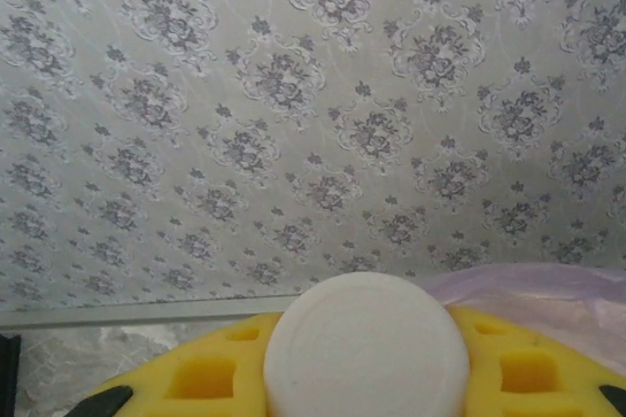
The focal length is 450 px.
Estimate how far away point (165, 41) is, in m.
0.320
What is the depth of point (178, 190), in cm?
43.7
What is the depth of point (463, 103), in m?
0.344
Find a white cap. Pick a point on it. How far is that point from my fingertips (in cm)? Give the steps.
Where the fingertips would meet: pixel (363, 336), depth ≈ 9.3 cm
White cap: pixel (369, 362), depth ≈ 6.9 cm
Forward = object depth - fingertip depth = 6.9 - 9.3 = -2.4 cm
Right of the fingertips ≈ 0.1 cm
Down from the fingertips ≈ -0.5 cm
Total distance = sqrt(forward^2 + right^2 + down^2) = sqrt((-2.4)^2 + 0.1^2 + (-0.5)^2) = 2.5 cm
